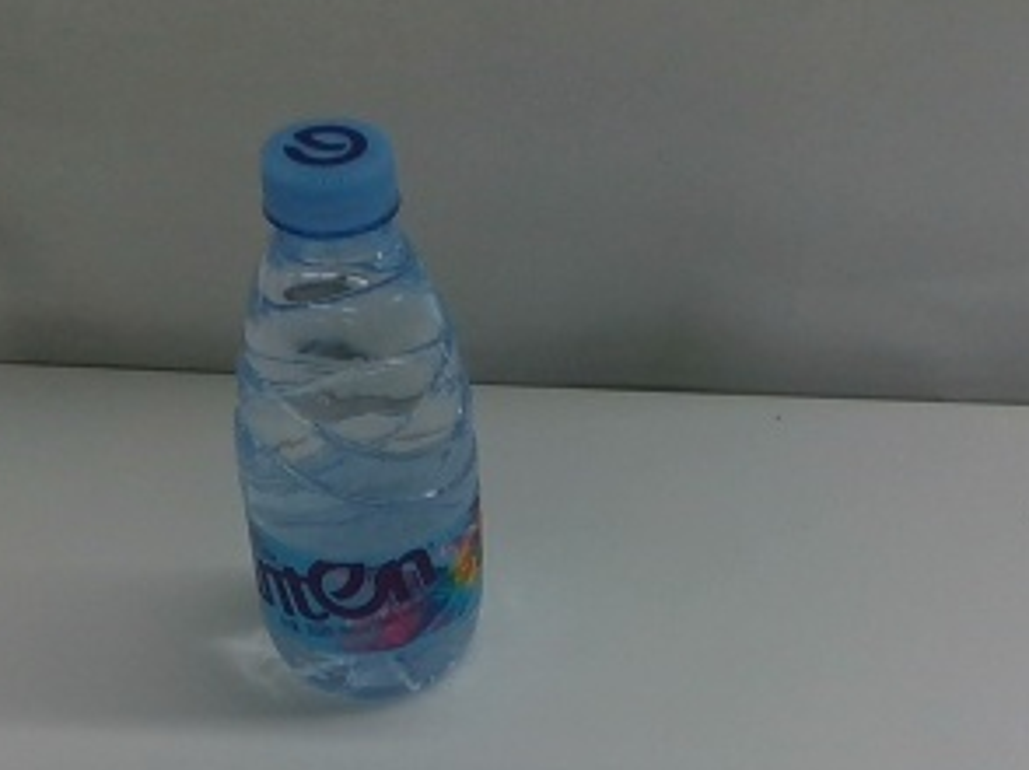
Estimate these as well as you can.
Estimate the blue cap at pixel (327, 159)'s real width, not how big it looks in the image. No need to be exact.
3 centimeters or so.
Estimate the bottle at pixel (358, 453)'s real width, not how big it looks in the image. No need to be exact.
6 centimeters or so.
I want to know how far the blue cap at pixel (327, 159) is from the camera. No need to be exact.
The depth is 36 centimeters.
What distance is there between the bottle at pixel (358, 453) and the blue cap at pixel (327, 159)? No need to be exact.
They're about 8 centimeters apart.
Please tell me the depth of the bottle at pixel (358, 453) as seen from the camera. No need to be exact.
Its depth is about 41 centimeters.
